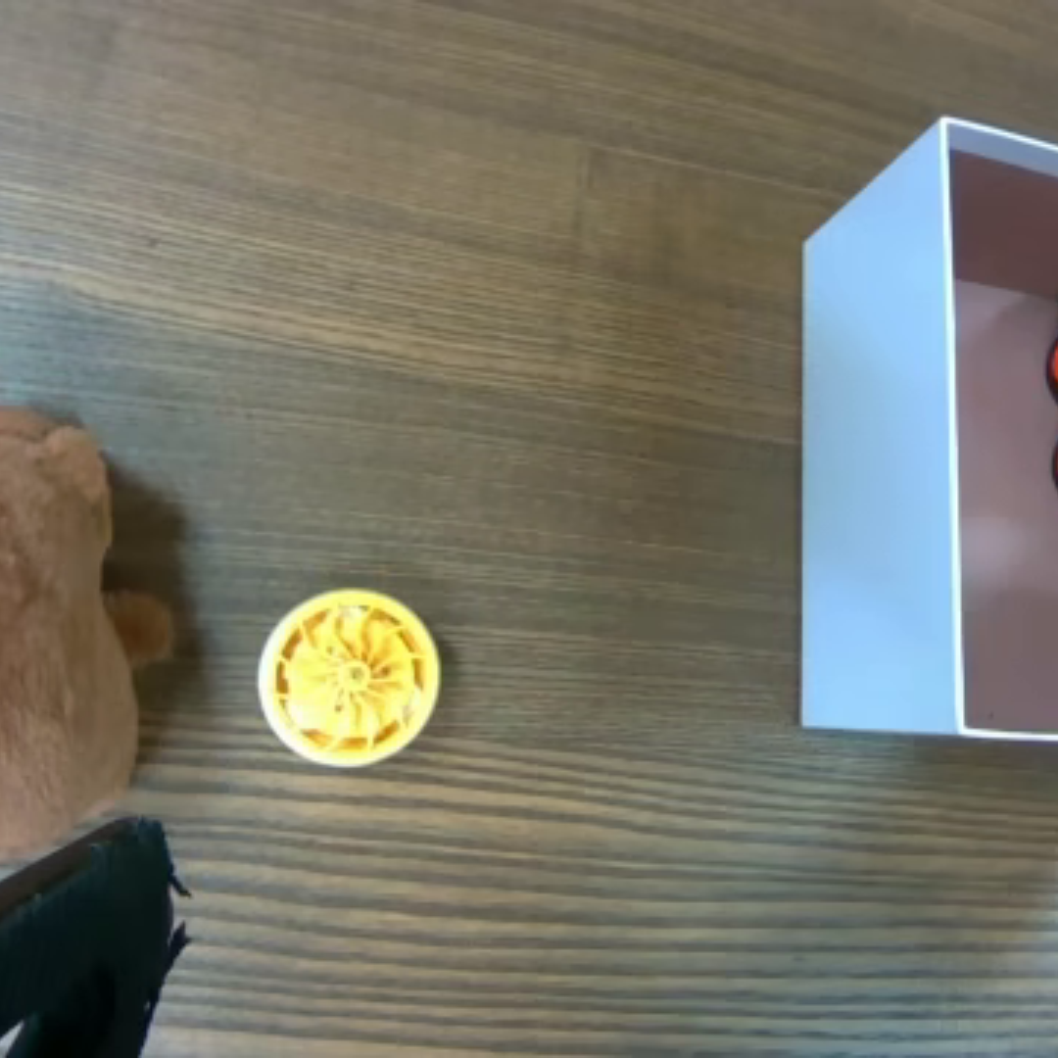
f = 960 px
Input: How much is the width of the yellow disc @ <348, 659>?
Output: I'd put it at 5.0 centimeters.
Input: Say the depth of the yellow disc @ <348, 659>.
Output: The yellow disc @ <348, 659> sits about 27.4 centimeters away.
